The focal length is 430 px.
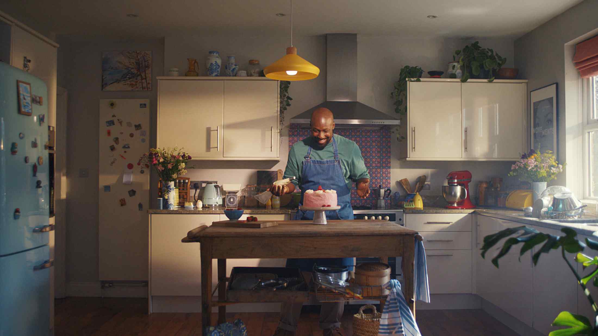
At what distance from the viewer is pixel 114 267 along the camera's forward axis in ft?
14.4

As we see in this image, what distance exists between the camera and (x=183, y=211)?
3871mm

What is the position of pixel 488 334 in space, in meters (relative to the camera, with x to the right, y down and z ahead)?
(1.46, 1.28, 3.33)

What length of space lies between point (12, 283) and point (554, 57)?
14.7 ft

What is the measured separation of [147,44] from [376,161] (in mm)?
2717

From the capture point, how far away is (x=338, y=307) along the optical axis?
288cm

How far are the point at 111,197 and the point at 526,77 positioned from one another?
171 inches

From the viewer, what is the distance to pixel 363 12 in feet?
12.5

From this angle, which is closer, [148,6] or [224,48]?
[148,6]

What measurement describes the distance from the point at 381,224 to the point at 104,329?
244 centimetres

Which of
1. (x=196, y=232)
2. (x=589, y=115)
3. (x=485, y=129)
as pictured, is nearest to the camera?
(x=196, y=232)

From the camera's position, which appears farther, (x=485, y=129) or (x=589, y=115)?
(x=485, y=129)

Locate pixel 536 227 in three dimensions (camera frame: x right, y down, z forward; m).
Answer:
(1.67, 0.41, 3.04)

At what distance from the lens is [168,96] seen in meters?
4.18

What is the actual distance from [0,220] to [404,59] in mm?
3787

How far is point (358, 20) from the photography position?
4.05 m

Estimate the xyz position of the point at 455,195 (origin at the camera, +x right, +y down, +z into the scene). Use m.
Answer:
(1.47, 0.26, 4.07)

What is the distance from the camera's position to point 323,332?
315 centimetres

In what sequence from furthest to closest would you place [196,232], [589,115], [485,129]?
[485,129] → [589,115] → [196,232]

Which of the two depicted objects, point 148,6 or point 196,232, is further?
point 148,6

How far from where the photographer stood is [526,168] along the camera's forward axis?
3670 mm

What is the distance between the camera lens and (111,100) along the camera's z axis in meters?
4.46

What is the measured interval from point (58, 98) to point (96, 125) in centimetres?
45
